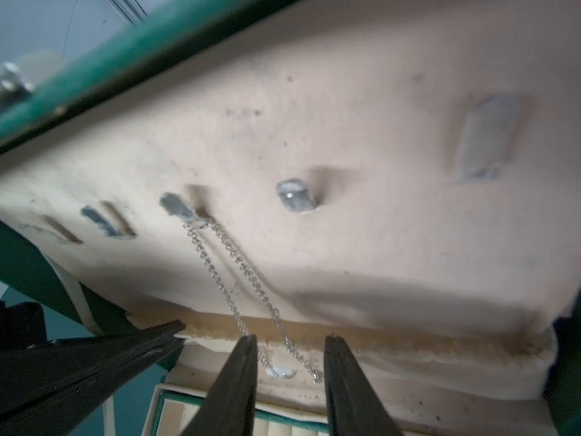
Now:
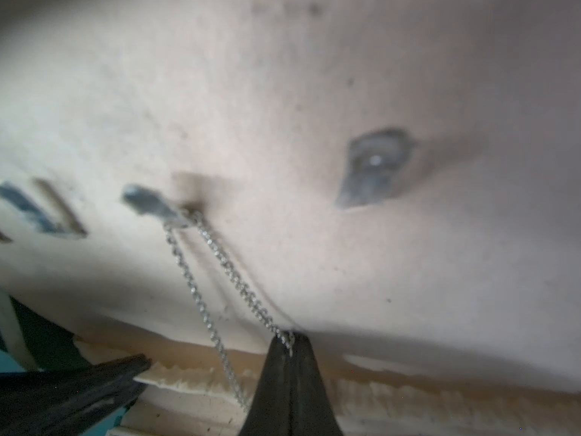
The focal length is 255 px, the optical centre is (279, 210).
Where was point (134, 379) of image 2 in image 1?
[174, 335]
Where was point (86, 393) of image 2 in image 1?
[145, 344]
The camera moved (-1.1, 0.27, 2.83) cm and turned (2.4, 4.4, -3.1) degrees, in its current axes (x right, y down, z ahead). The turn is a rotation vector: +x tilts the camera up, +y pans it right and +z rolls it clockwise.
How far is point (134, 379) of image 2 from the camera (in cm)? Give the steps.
In image 1: (174, 335)
Lens distortion: small, but non-square pixels can throw off triangulation
Estimated depth ≈ 11.1 cm
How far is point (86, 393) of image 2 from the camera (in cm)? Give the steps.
In image 1: (145, 344)
Lens distortion: small, but non-square pixels can throw off triangulation
Estimated depth ≈ 9.1 cm
